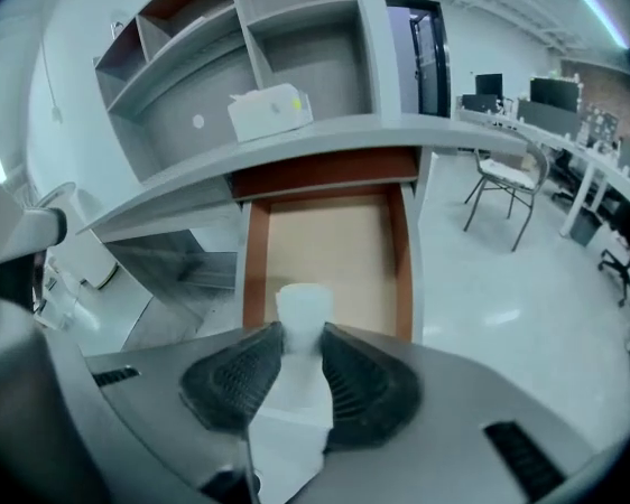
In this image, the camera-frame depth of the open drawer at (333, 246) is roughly 0.217 metres.
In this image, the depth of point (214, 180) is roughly 0.164 metres.
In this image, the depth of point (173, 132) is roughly 0.421 metres.
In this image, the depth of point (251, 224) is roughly 0.187 metres.
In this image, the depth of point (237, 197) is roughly 0.175 metres.
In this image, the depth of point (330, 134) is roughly 0.095 metres.
